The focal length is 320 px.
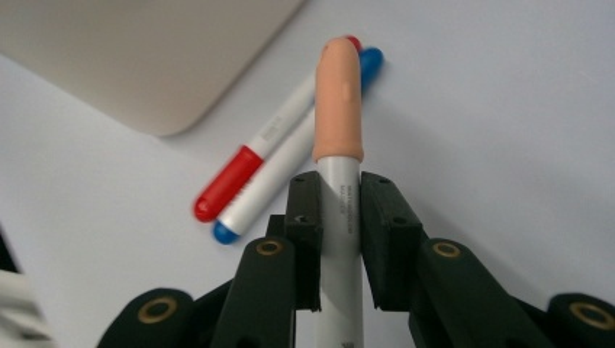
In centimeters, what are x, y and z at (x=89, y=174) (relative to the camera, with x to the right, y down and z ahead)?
(-14.6, 0.0, 21.0)

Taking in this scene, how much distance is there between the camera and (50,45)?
11.9cm

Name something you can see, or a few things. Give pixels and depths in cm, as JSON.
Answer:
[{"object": "red marker", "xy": [250, 170], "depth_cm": 16.7}, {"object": "peach-capped marker", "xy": [337, 123], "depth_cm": 9.8}]

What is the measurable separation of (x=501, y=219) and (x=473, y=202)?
13 mm

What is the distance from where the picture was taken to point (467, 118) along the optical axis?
0.160 meters

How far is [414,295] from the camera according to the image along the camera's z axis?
2.90 inches

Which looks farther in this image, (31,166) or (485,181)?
(31,166)

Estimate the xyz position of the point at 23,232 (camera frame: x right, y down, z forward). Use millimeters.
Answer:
(-188, 38, 207)

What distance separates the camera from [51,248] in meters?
0.198

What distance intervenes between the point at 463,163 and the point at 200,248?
14.4 cm

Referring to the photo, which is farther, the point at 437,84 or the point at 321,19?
the point at 321,19

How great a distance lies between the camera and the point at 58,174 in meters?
0.217

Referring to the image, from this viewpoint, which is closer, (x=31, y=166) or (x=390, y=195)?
(x=390, y=195)

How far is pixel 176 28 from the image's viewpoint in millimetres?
146

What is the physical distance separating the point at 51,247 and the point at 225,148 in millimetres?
129

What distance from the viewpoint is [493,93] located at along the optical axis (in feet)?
0.527

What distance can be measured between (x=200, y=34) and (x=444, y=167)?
13.9cm

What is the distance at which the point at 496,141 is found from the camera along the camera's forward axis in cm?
15.3
